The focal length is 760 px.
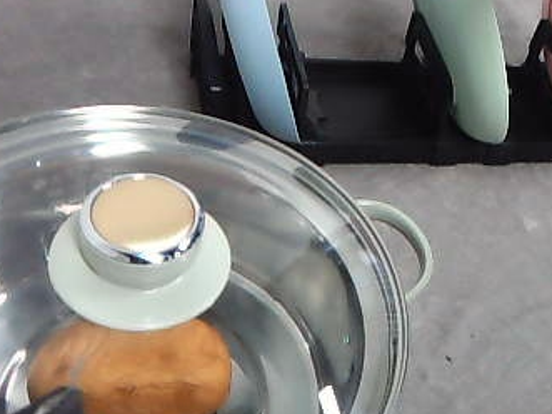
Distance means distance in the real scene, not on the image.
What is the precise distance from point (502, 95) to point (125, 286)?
36.3 cm

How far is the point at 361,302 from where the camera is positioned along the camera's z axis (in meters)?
0.37

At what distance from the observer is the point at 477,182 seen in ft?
2.06

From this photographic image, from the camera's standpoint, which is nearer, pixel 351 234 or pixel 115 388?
pixel 115 388

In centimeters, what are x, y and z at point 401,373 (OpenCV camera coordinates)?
(5.6, 7.5, 33.6)

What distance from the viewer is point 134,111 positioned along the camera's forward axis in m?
0.42

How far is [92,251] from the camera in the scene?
29.7cm

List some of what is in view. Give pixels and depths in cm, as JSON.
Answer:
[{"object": "orange-brown potato", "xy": [135, 381], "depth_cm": 36.3}, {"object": "green plate", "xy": [459, 12], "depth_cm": 52.6}]

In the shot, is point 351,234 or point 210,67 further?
point 210,67

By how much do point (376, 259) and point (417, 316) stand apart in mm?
160

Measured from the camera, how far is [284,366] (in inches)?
17.50

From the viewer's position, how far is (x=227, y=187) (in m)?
0.43

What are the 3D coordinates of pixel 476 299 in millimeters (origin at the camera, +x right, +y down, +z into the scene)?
(146, 68, 541)

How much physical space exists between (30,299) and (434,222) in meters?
0.30

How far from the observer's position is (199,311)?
309 millimetres

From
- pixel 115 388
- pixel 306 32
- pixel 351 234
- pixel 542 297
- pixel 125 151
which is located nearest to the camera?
pixel 115 388

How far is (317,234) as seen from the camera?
40.6 centimetres

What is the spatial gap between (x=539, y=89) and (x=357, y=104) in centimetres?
18.2
